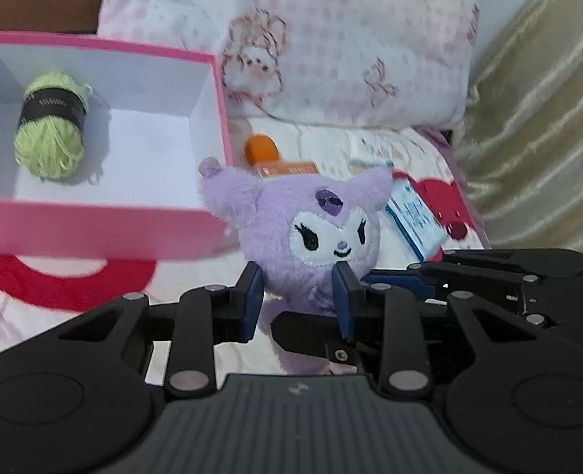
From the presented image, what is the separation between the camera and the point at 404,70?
0.542 m

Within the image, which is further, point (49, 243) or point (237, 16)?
point (237, 16)

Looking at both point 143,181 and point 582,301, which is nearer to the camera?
point 582,301

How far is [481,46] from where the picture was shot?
82.9cm

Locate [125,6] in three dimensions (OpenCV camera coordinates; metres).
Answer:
(-0.203, -0.269, 0.353)

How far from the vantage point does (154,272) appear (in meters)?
0.362

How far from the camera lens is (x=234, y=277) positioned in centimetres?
39.9

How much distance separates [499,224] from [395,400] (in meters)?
0.943

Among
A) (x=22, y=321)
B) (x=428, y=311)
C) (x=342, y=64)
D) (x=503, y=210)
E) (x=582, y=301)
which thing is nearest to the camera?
(x=428, y=311)

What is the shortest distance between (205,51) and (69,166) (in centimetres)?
21.5

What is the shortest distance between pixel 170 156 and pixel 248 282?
342mm

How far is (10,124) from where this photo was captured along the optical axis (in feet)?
1.110

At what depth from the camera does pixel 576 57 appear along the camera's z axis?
631 millimetres

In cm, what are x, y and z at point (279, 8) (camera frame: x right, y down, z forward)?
(-1.7, -29.8, 42.6)

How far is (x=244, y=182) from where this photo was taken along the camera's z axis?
0.534ft

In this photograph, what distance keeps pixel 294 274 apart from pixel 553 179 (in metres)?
0.834

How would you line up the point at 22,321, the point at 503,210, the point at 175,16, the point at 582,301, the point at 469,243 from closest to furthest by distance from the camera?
the point at 582,301 → the point at 22,321 → the point at 175,16 → the point at 469,243 → the point at 503,210

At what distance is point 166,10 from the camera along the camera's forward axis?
1.211 ft

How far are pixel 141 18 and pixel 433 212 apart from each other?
51.2 cm

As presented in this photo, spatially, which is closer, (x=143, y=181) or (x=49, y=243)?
(x=49, y=243)

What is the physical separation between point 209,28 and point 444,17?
394mm

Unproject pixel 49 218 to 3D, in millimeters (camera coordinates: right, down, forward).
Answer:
(-190, -8, 250)

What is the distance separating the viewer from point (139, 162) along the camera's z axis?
0.406 m
